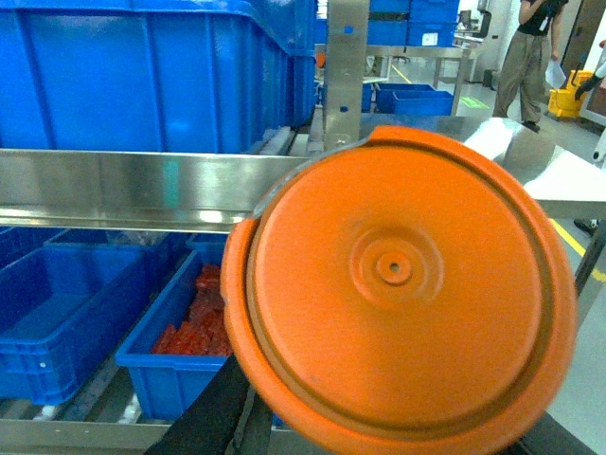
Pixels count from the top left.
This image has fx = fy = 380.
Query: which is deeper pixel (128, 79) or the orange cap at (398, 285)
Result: Farther: pixel (128, 79)
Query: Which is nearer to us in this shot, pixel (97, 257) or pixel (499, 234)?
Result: The nearer one is pixel (499, 234).
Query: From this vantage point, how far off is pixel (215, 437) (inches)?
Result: That's 2.4 inches.
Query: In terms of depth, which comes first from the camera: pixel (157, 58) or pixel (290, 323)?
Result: That would be pixel (290, 323).
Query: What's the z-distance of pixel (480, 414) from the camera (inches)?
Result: Estimated at 2.5 inches.
